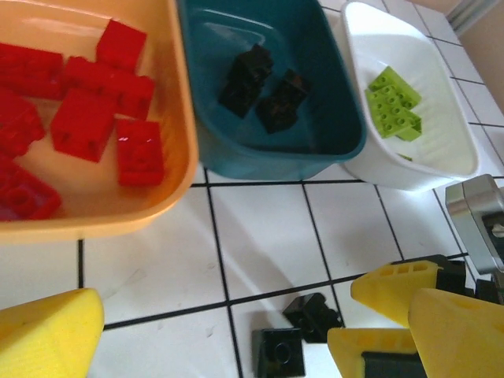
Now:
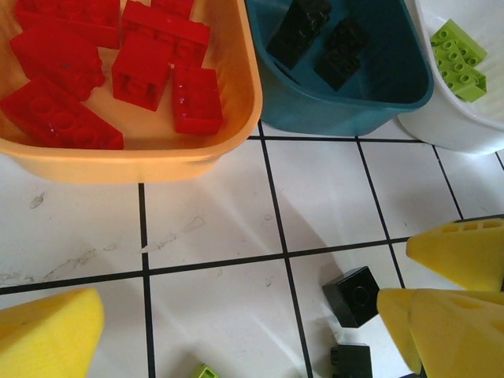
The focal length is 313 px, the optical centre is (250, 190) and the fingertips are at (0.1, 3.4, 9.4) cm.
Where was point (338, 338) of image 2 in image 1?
out of view
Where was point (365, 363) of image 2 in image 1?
out of view
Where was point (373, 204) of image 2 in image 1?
[317, 246]
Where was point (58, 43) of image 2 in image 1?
out of view
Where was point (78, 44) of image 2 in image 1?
[14, 102]
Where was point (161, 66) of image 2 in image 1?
[103, 122]
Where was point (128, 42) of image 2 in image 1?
[69, 99]
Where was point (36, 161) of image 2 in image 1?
out of view
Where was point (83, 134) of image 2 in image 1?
[16, 193]
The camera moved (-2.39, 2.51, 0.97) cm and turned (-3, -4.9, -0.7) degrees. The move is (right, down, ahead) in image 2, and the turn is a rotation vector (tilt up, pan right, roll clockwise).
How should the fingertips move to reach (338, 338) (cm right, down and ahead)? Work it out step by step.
Same point in image 1: out of view, so can't triangulate
Estimated depth ≈ 22.2 cm
Right of the camera = (x − centre x) × depth / focal length = (338 − 250) × 22.2 / 313 = 6.2 cm
Down from the camera = (y − centre y) × depth / focal length = (338 − 190) × 22.2 / 313 = 10.5 cm
Offset = (right, down, depth) − fingertips = (6.2, 10.5, 22.2) − (0.1, 3.4, 9.4) = (6.1, 7.1, 12.8) cm
Would the fingertips close on that exact spot? no
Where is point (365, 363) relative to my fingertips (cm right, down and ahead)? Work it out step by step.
Same point in image 1: out of view, so can't triangulate
Estimated depth ≈ 20.1 cm
Right of the camera = (x − centre x) × depth / focal length = (365 − 250) × 20.1 / 313 = 7.4 cm
Down from the camera = (y − centre y) × depth / focal length = (363 − 190) × 20.1 / 313 = 11.1 cm
Offset = (right, down, depth) − fingertips = (7.4, 11.1, 20.1) − (0.1, 3.4, 9.4) = (7.3, 7.7, 10.7) cm
Would the fingertips close on that exact spot? no
